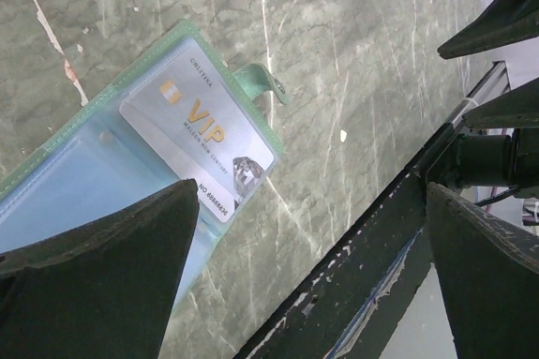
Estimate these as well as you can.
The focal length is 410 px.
> Does the pale VIP credit card appear on the right-hand side relative to the gripper? Write 1 for yes and 0 for no.
0
> find the forward offset of the pale VIP credit card from the fingertips along the gripper's axis
Reply in plain English.
About 6.4 centimetres.
